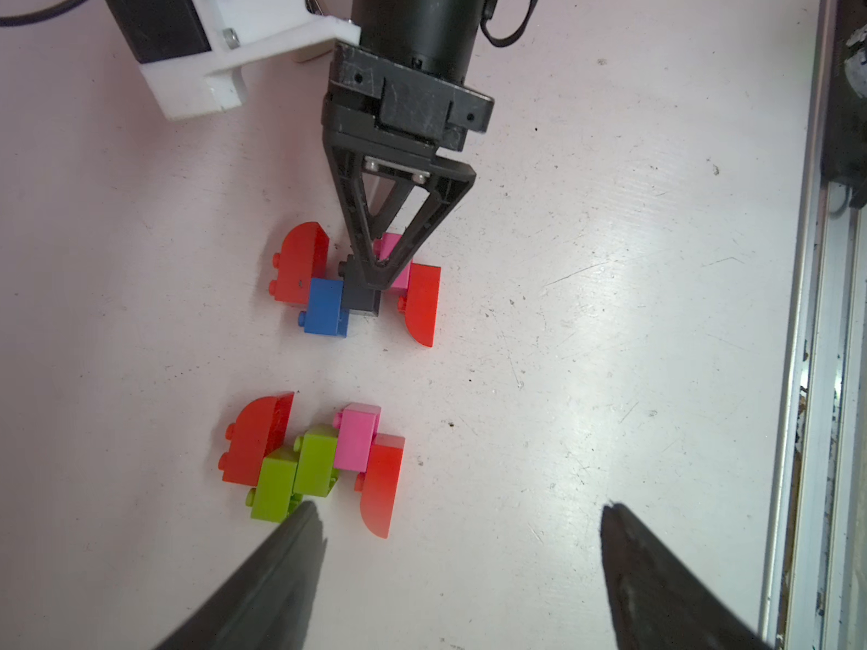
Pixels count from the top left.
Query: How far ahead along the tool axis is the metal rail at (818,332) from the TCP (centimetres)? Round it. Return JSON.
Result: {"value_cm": 19}
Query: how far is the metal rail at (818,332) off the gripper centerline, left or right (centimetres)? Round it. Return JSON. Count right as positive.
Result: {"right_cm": 29}
